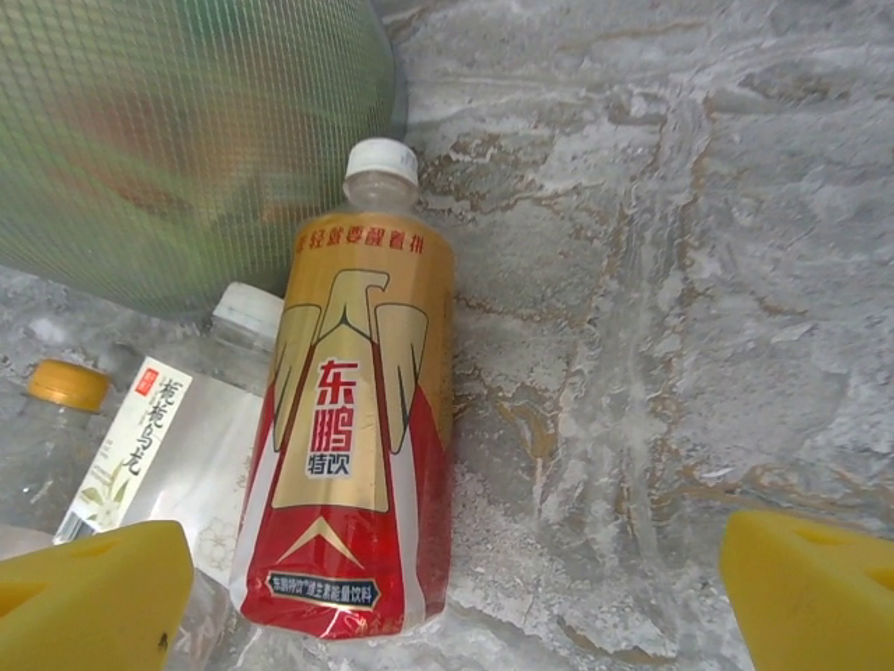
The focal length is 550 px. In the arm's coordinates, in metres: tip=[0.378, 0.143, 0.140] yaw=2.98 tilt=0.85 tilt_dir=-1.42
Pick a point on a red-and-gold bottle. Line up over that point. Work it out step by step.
Red-and-gold bottle: at (356, 434)
Where the gripper would land: (561, 538)
Offset right in the image ≈ -0.051 m
Offset up in the image ≈ 0.031 m
Image right, in the arm's axes = (cos(yaw), sin(yaw)) = (cos(2.98), sin(2.98)) = (-0.987, 0.161)
Image up, in the arm's axes = (-sin(yaw), cos(yaw)) = (-0.161, -0.987)
Move = offset right × image right + offset up × image up = -0.051 × (-0.987, 0.161) + 0.031 × (-0.161, -0.987) = (0.045, -0.039) m
Goal = tip + move = (0.378, 0.143) + (0.045, -0.039) = (0.423, 0.104) m
Distance to move = √(0.045² + (-0.039)²) = 0.060 m
Lined up before the move (within 0.02 m)? 0.060 ≥ 0.02, so no
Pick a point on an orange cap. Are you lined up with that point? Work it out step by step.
Orange cap: at (67, 385)
Where the gripper would land: (561, 538)
Offset right in the image ≈ -0.207 m
Offset up in the image ≈ 0.066 m
Image right, in the arm's axes = (cos(yaw), sin(yaw)) = (cos(2.98), sin(2.98)) = (-0.987, 0.161)
Image up, in the arm's axes = (-sin(yaw), cos(yaw)) = (-0.161, -0.987)
Move = offset right × image right + offset up × image up = -0.207 × (-0.987, 0.161) + 0.066 × (-0.161, -0.987) = (0.194, -0.098) m
Goal = tip + move = (0.378, 0.143) + (0.194, -0.098) = (0.572, 0.045) m
Distance to move = √(0.194² + (-0.098)²) = 0.217 m
Lined up (within 0.02 m)? 0.217 ≥ 0.02, so no
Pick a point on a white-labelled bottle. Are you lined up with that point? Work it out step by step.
White-labelled bottle: at (168, 448)
Where the gripper would land: (561, 538)
Offset right in the image ≈ -0.140 m
Offset up in the image ≈ 0.034 m
Image right, in the arm's axes = (cos(yaw), sin(yaw)) = (cos(2.98), sin(2.98)) = (-0.987, 0.161)
Image up, in the arm's axes = (-sin(yaw), cos(yaw)) = (-0.161, -0.987)
Move = offset right × image right + offset up × image up = -0.140 × (-0.987, 0.161) + 0.034 × (-0.161, -0.987) = (0.133, -0.056) m
Goal = tip + move = (0.378, 0.143) + (0.133, -0.056) = (0.511, 0.087) m
Distance to move = √(0.133² + (-0.056)²) = 0.144 m
Lined up (within 0.02 m)? 0.144 ≥ 0.02, so no
